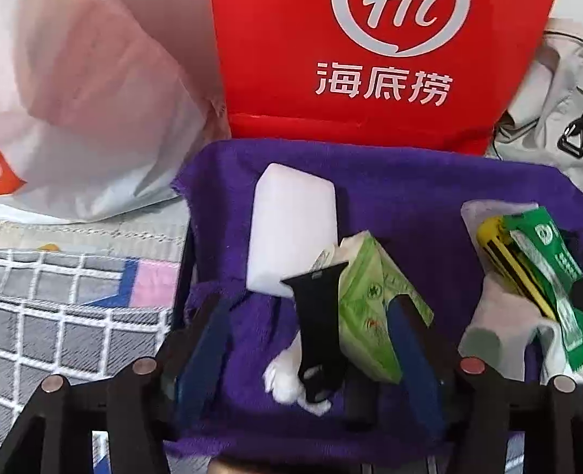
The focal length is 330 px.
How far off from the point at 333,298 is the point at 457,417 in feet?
0.306

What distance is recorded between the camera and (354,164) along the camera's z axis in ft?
0.805

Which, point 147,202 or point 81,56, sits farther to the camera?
point 147,202

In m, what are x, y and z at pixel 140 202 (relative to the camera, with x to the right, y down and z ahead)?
(-0.114, -0.025, 0.231)

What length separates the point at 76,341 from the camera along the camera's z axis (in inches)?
7.63

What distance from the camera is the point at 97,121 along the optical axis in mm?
160

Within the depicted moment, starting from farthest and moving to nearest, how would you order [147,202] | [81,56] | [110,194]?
[147,202]
[110,194]
[81,56]

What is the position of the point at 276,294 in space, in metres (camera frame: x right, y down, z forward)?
(-0.009, 0.035, 0.200)

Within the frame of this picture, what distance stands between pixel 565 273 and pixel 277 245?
0.659ft

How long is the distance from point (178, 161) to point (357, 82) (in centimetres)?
14.1

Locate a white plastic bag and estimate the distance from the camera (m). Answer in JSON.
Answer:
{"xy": [43, 57], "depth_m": 0.107}

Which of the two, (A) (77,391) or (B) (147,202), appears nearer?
(A) (77,391)

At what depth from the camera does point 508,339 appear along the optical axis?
148 millimetres

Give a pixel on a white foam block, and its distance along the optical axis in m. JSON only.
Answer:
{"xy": [292, 230], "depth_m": 0.197}

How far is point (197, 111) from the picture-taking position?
0.240 metres

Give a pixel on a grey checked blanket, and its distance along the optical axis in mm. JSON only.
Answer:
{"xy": [32, 328], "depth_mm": 192}

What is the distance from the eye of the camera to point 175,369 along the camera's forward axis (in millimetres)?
76

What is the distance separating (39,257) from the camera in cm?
21.9

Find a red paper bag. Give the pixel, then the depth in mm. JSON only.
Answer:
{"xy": [368, 2], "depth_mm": 153}

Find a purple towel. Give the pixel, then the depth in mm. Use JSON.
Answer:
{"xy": [422, 187], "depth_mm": 255}

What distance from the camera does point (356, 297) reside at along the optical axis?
167mm

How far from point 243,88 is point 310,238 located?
11.6 cm

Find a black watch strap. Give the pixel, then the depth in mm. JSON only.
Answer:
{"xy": [319, 328], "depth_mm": 155}
